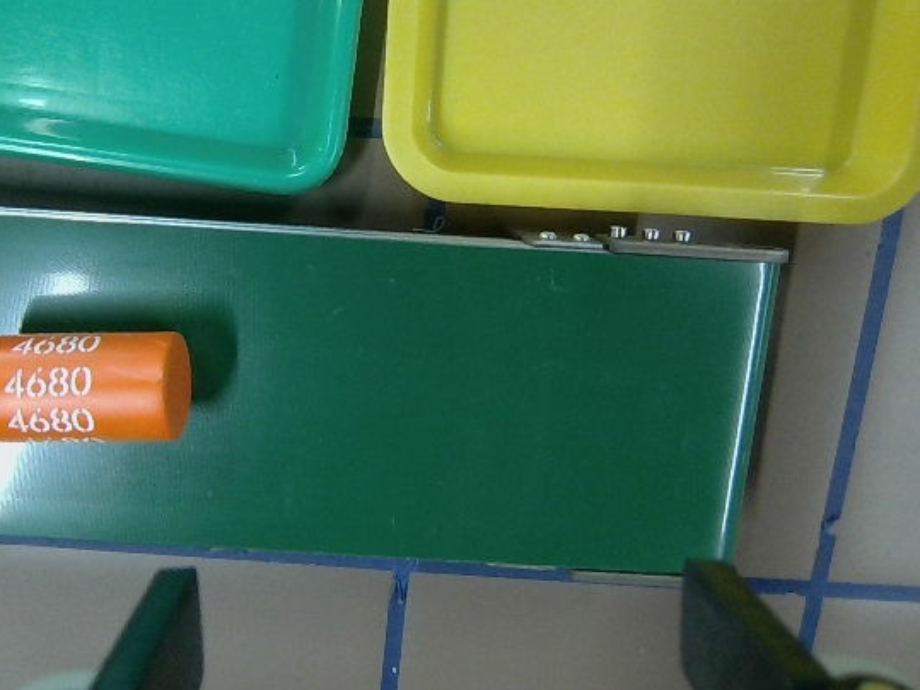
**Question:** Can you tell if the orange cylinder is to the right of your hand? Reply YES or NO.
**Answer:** NO

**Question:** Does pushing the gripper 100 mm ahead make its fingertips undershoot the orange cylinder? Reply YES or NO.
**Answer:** YES

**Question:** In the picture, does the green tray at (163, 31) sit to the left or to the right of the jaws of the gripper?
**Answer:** left

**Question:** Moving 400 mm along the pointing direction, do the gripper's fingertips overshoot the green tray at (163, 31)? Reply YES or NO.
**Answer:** YES

